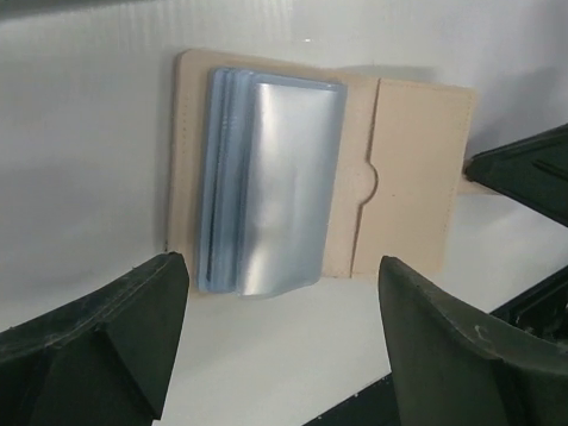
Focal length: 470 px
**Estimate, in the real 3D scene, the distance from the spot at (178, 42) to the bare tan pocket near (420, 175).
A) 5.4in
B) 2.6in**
A)

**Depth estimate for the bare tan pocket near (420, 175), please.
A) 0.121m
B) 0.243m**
B)

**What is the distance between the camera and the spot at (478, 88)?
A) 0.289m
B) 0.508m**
A)

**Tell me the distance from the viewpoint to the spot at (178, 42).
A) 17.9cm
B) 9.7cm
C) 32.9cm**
A)

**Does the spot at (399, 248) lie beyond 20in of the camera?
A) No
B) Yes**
A)

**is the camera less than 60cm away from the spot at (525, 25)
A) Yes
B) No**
A)

